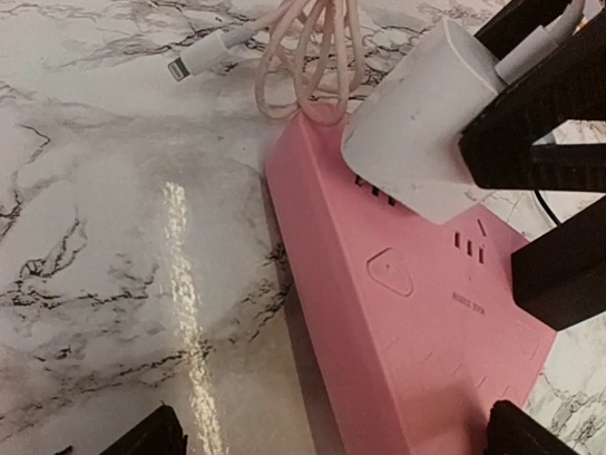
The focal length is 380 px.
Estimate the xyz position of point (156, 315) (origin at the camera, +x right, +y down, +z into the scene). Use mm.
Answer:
(-47, 28, 113)

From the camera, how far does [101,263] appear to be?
11.2 centimetres

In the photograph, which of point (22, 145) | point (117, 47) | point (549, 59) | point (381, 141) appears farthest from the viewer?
point (117, 47)

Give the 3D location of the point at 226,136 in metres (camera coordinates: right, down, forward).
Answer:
(-0.030, -0.036, 0.144)

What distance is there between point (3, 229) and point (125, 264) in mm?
47

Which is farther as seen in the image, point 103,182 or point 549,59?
point 103,182

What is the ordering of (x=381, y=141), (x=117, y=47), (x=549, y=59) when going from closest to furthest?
(x=549, y=59) < (x=381, y=141) < (x=117, y=47)

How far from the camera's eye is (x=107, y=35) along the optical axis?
139 mm

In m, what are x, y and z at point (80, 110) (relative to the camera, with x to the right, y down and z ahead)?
(-0.087, -0.045, 0.124)

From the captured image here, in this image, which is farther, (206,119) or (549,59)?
(206,119)

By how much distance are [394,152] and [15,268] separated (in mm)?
122

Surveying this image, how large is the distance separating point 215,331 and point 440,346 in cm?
7.0

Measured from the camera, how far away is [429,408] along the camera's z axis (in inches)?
3.34

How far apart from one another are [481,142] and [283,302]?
0.086 metres

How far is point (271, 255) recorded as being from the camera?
0.135 meters

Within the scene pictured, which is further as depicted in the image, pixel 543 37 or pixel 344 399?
pixel 344 399

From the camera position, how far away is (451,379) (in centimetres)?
9.3

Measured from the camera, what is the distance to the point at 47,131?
117 millimetres

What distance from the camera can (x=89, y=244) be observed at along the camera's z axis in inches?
4.40

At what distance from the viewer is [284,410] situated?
0.384 feet

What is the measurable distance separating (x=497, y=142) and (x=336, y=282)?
0.179ft

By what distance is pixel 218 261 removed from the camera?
0.416ft
